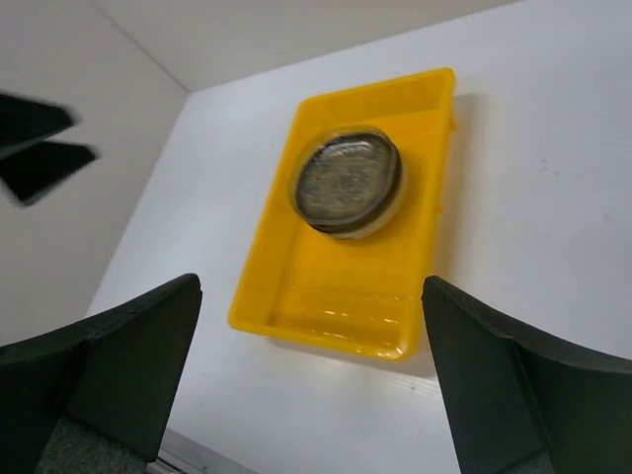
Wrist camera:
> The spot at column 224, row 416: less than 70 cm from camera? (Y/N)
Y
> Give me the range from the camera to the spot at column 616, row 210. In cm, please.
approx. 37.9 cm
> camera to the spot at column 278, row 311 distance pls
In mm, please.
approx. 535 mm
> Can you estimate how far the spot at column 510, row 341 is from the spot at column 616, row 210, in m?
approx. 0.390 m
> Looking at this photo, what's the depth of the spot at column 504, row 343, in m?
approx. 0.082 m
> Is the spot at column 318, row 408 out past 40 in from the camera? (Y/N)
N
